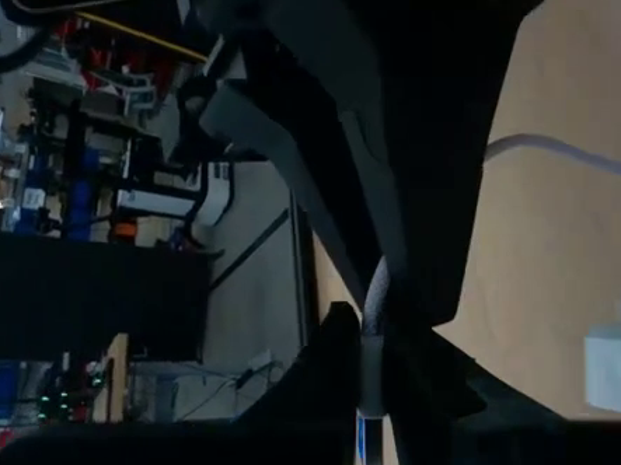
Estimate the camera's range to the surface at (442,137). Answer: 0.094 m
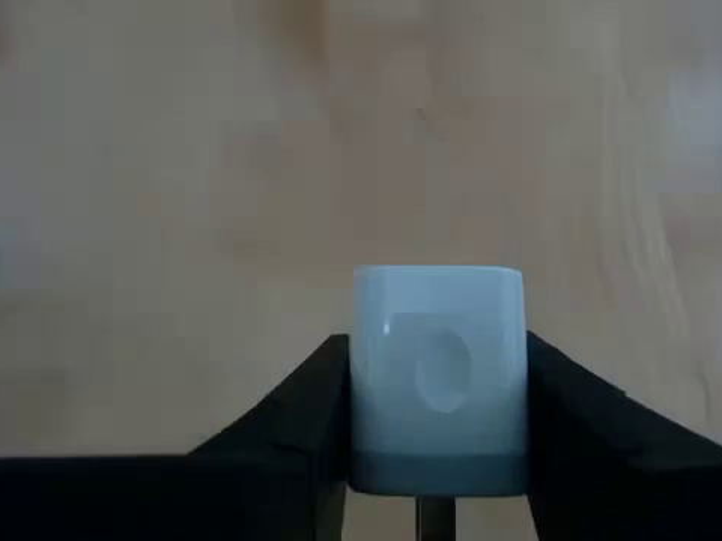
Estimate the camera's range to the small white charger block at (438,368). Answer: 0.080 m
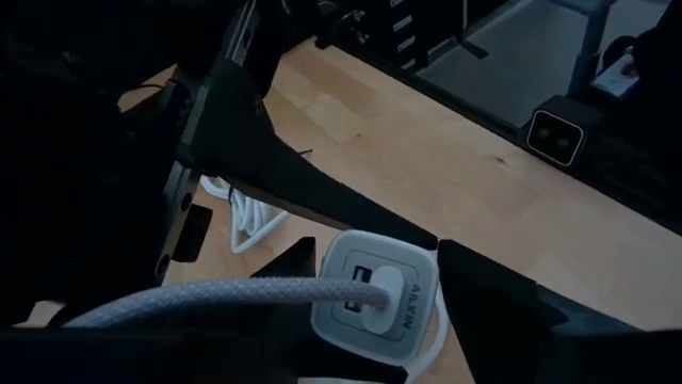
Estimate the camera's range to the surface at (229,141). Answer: 0.081 m
